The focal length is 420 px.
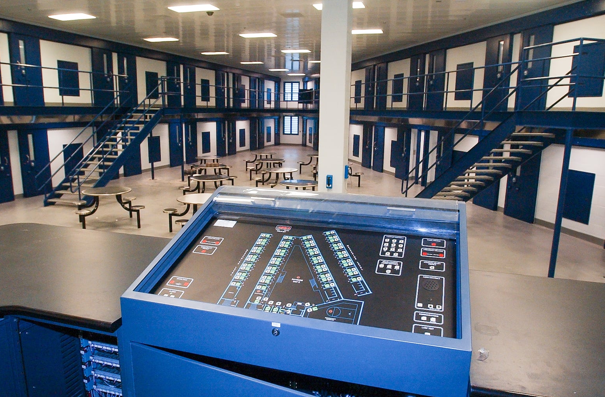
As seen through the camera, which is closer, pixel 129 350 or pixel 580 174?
pixel 129 350

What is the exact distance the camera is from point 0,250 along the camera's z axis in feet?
9.38

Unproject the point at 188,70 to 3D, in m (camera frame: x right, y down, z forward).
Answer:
(-5.43, -6.09, 19.98)

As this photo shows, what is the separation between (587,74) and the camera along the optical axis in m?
8.66

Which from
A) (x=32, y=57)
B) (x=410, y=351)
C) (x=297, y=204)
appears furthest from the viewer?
(x=32, y=57)

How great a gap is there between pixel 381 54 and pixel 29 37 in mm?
12801

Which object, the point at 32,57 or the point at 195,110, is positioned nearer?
the point at 32,57

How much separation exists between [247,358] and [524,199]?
1051 cm

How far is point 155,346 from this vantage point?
6.24ft

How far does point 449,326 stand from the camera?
161 cm

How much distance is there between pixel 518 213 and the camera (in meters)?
10.7

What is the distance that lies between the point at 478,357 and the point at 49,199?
12.1 meters

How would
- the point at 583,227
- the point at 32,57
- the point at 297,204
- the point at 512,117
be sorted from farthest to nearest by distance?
the point at 32,57, the point at 583,227, the point at 512,117, the point at 297,204

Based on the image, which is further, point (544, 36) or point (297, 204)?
point (544, 36)

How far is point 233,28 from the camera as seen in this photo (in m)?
12.5

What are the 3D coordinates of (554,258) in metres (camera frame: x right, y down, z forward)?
(3.69, 0.88, 6.09)

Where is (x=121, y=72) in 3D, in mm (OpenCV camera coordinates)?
(-6626, -4621, 15417)

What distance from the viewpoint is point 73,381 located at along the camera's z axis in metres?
2.49

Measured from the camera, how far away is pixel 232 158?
22.6m

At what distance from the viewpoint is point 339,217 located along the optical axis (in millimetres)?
2231

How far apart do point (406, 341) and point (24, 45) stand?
13.9 m

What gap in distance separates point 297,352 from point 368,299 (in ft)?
1.24

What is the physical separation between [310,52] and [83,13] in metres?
9.01
